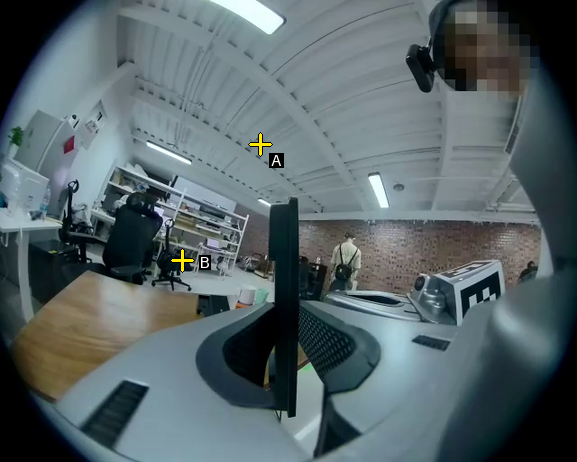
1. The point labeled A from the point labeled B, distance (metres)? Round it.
2.5
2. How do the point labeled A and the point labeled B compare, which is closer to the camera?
point labeled B
